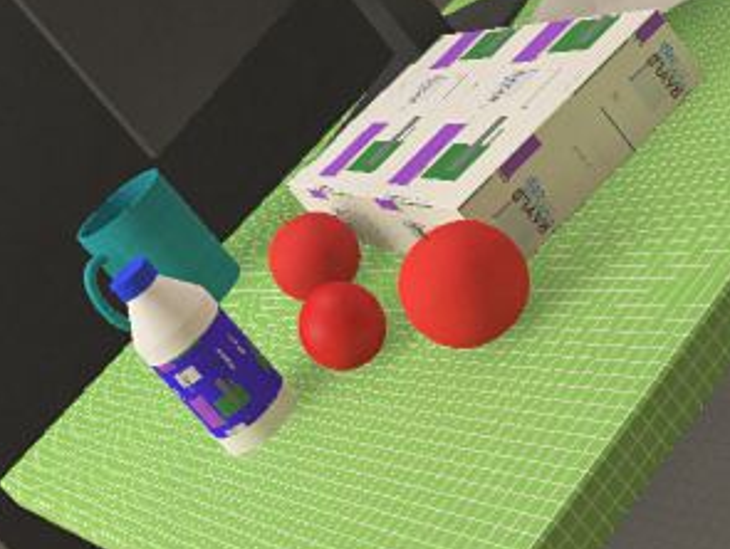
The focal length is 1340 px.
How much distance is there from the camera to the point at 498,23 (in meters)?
1.213

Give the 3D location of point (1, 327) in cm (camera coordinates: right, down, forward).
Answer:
(-40.9, 6.2, 148.3)

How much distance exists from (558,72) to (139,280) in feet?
0.988

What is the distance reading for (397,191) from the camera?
901 millimetres

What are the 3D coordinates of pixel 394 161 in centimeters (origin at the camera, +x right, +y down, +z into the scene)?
(2.1, -7.9, 95.0)

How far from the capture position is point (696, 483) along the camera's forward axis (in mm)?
1796

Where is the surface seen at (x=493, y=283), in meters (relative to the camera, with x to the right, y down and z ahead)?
(0.070, 0.004, 0.750)

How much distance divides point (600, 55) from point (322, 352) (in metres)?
0.254

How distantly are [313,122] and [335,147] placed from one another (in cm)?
63.2

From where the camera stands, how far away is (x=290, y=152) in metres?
1.677

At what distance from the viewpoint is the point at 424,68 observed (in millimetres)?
1079

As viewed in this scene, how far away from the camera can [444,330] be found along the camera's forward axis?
0.761 meters

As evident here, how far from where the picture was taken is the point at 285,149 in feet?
5.490

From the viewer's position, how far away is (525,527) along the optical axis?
2.080 ft

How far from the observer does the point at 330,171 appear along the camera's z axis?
102.8 cm
